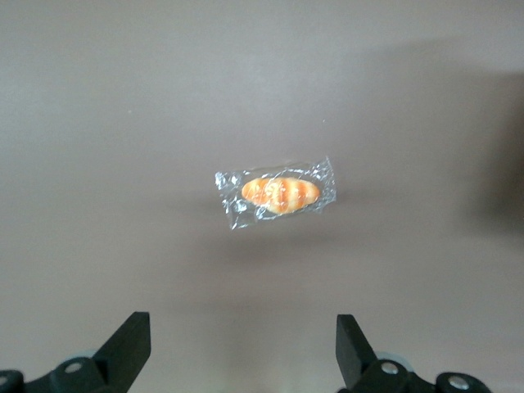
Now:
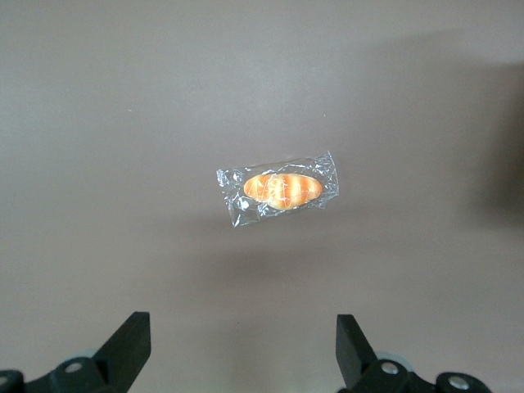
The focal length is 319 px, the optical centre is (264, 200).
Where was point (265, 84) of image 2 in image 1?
[265, 88]
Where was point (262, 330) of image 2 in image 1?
[257, 329]
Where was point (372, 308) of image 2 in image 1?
[365, 310]
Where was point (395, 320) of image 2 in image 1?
[388, 322]
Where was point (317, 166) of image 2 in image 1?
[315, 171]
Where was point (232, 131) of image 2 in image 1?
[231, 134]
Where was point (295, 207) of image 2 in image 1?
[292, 211]
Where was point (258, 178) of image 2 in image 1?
[256, 182]
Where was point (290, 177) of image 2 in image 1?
[288, 181]
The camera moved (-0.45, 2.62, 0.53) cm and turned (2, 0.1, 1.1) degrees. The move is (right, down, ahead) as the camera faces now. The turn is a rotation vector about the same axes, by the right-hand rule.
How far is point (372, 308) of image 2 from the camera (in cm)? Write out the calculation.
Same point in image 1: (365, 310)
Lens distortion: small
Corrected for the turn = (365, 310) rotated by (-2, -0.1, -1.1) degrees = (368, 321)
Shift in y = 321 − 308 = 13 px
Pixels from centre = 321 − 200 = 121 px
Depth = (focal length × move down − pixels from centre × move ahead) ÷ shift = (319 × 2.62 − 121 × 0.53) ÷ 13 = (835.78 − 64.13) ÷ 13 = 771.65 ÷ 13 = 59.4 cm
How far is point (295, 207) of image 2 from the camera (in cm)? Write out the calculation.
Same point in image 1: (292, 211)
Lens distortion: small
Corrected for the turn = (292, 211) rotated by (-2, -0.1, -1.1) degrees = (292, 222)
Shift in y = 222 − 207 = 15 px
Pixels from centre = 222 − 200 = 22 px
Depth = (focal length × move down − pixels from centre × move ahead) ÷ shift = (319 × 2.62 − 22 × 0.53) ÷ 15 = (835.78 − 11.66) ÷ 15 = 824.12 ÷ 15 = 54.9 cm
